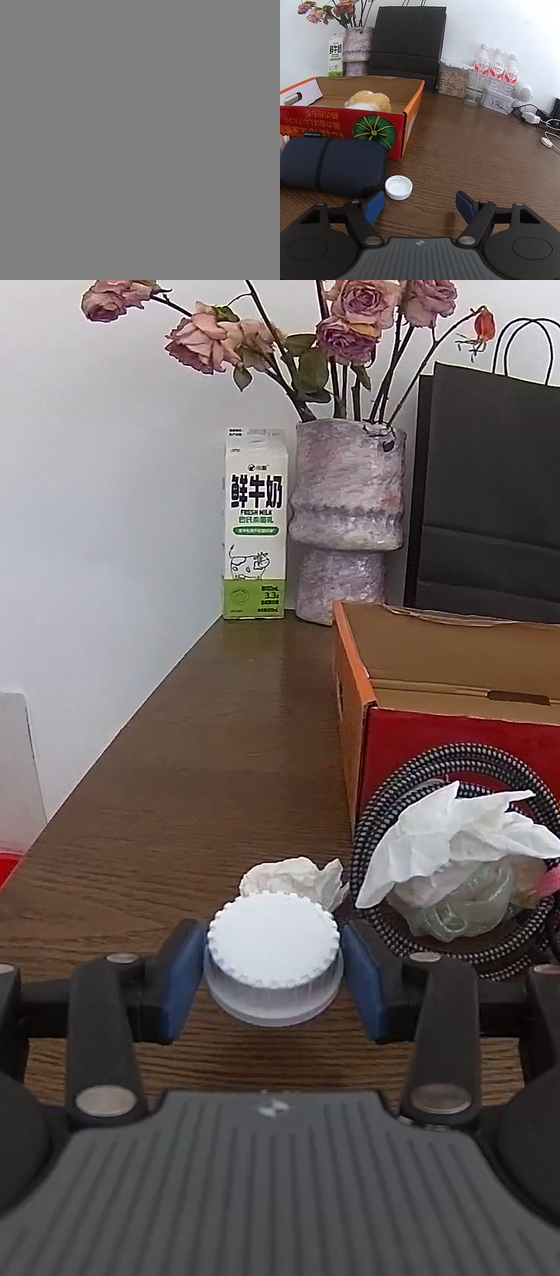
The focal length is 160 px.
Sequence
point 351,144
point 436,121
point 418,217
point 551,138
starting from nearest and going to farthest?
1. point 418,217
2. point 351,144
3. point 436,121
4. point 551,138

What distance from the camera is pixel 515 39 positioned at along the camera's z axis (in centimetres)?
46.7

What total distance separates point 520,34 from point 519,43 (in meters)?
0.040

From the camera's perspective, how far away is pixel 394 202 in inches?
6.38

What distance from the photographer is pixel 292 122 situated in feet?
0.652

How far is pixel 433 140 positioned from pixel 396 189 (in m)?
0.134

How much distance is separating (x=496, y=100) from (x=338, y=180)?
1.707 feet

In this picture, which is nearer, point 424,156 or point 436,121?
point 424,156

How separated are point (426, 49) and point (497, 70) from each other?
27.4 cm

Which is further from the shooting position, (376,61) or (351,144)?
(376,61)

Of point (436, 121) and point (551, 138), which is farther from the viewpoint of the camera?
point (551, 138)

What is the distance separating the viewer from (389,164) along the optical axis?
21.2cm

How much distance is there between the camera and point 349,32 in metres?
0.471

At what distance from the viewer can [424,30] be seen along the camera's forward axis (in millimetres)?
449

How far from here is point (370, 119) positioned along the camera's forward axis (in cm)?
18.6

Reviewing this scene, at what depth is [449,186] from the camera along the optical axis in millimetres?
193

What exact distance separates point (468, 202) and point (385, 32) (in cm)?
59.5

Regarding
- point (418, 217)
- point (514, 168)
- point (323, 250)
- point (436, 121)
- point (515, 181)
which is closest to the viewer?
point (323, 250)

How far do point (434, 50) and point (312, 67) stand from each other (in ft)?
2.309

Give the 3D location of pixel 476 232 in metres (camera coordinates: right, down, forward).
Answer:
(0.024, 0.039, 0.058)

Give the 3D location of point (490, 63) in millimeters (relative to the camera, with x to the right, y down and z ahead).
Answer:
(264, -294, 518)

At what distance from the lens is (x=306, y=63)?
0.682 metres

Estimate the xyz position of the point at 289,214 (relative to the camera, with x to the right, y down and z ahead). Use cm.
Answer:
(-14.5, 7.6, 11.7)
